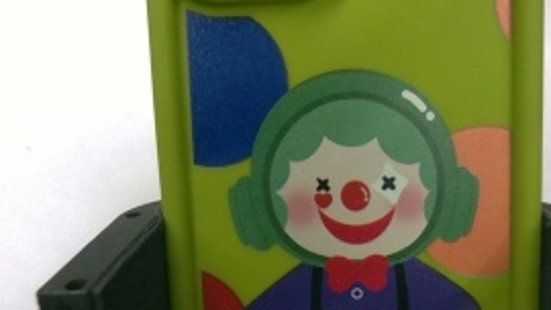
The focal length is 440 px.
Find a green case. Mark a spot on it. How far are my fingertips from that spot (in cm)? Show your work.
Where the fingertips would meet: at (352, 219), depth ≈ 11.2 cm
Green case: at (345, 70), depth ≈ 7.2 cm
Forward = object depth - fingertip depth = 7.2 - 11.2 = -4.0 cm
Right of the fingertips ≈ -0.5 cm
Down from the fingertips ≈ -2.7 cm
Straight-line distance = √(forward² + right² + down²) = √((-4.0)² + (-0.5)² + (-2.7)²) = 4.9 cm
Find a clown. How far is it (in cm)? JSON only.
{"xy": [358, 190], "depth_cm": 7.5}
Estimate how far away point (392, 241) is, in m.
0.076
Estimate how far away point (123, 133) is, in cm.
20.9
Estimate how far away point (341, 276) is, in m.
0.077
